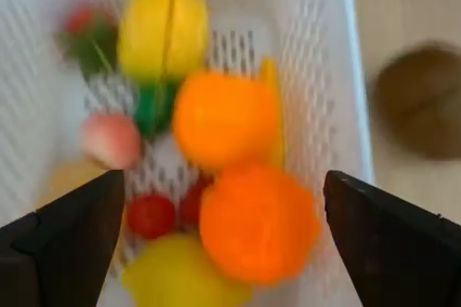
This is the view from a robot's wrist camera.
Query: In gripper-forward terms, how far away is the toy tomato at (152, 217) from the tips? Round it.
Result: That'd be 5 centimetres.
Query: Self-check: in my camera frame, up or down to aim at the toy tomato at (152, 217)?
Result: I'd say down.
Query: Horizontal and vertical move so the jaws point at the kiwi? Round it.
Result: About 11 centimetres to the right and 1 centimetre up.
Query: how far is the kiwi in front of gripper along the direction its pointing
Round it.
Result: Approximately 6 centimetres.
Query: Is the toy tomato at (152, 217) further left than the gripper is? Return a boolean.
Result: true
